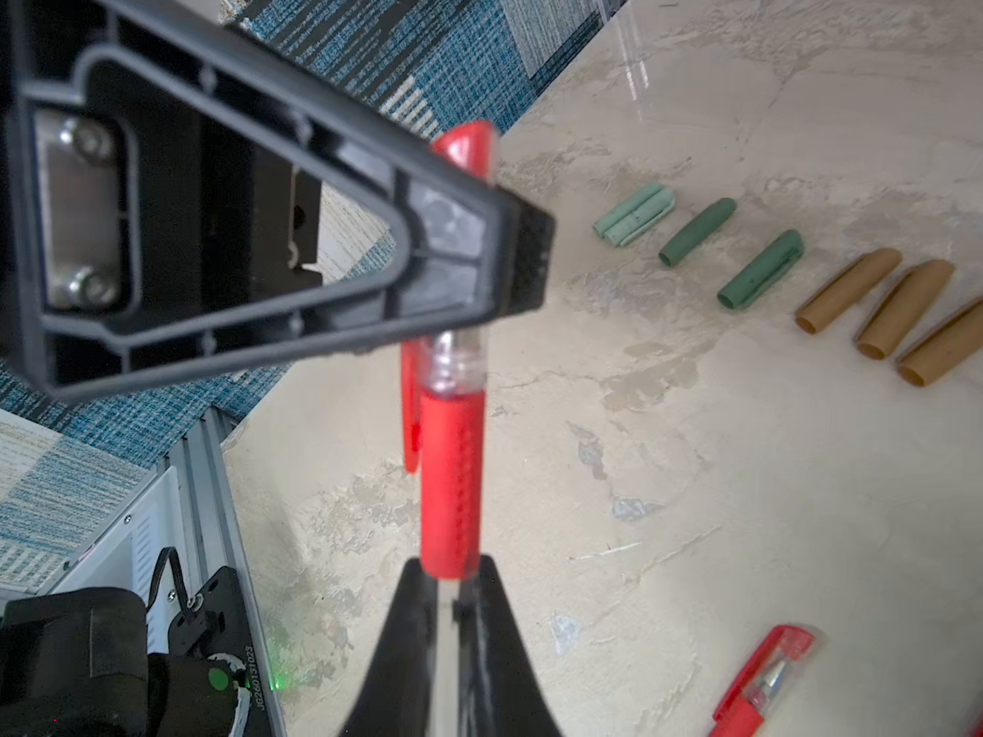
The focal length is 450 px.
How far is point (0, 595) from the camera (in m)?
0.503
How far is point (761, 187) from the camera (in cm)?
31.6
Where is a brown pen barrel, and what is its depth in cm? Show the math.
Pixel: (924, 281)
Edge pixels: (864, 355), (941, 259)
Apparent size = sqrt((941 - 864)^2 + (355 - 259)^2) = 123 px
Real size ≈ 6.1 cm
Depth = focal length * real size / apparent size = 450 * 6.1 / 123 = 22.3 cm
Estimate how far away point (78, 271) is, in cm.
7.1
